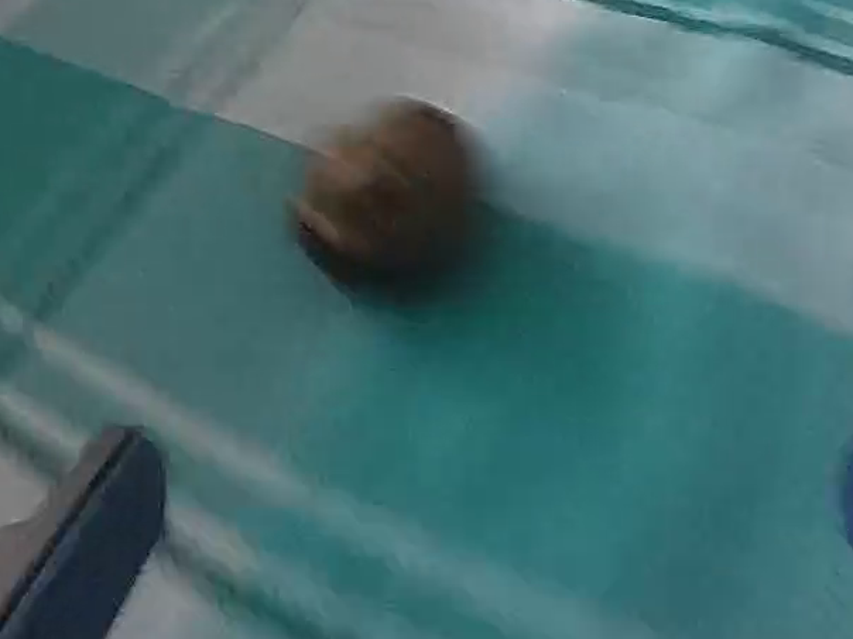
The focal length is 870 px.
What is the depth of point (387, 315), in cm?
17.2
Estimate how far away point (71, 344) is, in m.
0.17
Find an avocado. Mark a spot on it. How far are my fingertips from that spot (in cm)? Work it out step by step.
Where the fingertips would meet: at (506, 431), depth ≈ 12.9 cm
Avocado: at (384, 206), depth ≈ 16.6 cm
Ahead = object depth - fingertip depth = 16.6 - 12.9 = 3.7 cm
Right of the fingertips ≈ -2.3 cm
Down from the fingertips ≈ -3.4 cm
Distance = √(ahead² + right² + down²) = √(3.7² + (-2.3)² + (-3.4)²) = 5.5 cm
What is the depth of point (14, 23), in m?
0.25
